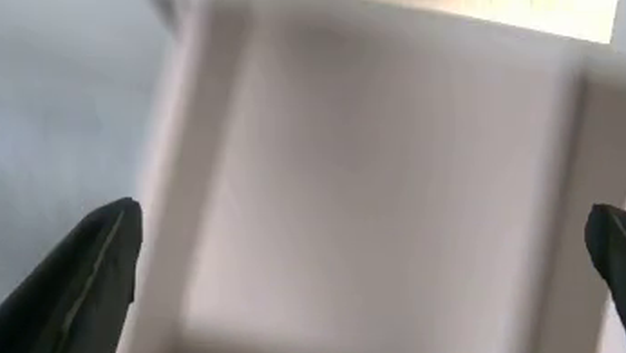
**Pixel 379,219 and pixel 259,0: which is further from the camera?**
pixel 379,219

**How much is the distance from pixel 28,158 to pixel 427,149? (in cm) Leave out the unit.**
68.4

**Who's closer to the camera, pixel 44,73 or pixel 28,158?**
pixel 44,73

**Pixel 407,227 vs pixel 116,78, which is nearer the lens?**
pixel 407,227

